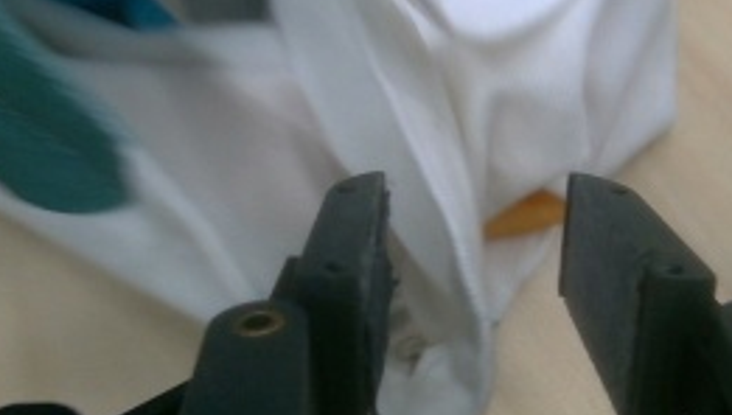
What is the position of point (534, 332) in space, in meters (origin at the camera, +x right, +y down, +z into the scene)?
(0.044, 0.033, 0.158)

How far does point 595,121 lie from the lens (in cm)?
16.0

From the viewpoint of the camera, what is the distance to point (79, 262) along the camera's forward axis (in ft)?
0.585

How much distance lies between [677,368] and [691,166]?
0.114m

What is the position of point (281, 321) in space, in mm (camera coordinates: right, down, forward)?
(-9, 13, 70)

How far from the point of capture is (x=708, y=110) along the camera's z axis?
0.561 feet

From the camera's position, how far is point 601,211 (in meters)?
0.086

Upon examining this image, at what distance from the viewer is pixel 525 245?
0.162m

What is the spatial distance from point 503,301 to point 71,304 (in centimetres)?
11.8

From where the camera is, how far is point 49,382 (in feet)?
0.556

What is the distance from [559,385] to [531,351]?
1.1 centimetres

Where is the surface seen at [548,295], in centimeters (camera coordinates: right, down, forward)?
(4.9, 2.3, 16.0)

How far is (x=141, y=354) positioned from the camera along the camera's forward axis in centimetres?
16.8

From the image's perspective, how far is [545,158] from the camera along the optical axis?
15.6 cm

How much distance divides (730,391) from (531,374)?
3.82 inches

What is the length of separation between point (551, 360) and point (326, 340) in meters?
0.100

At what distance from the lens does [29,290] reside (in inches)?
7.02
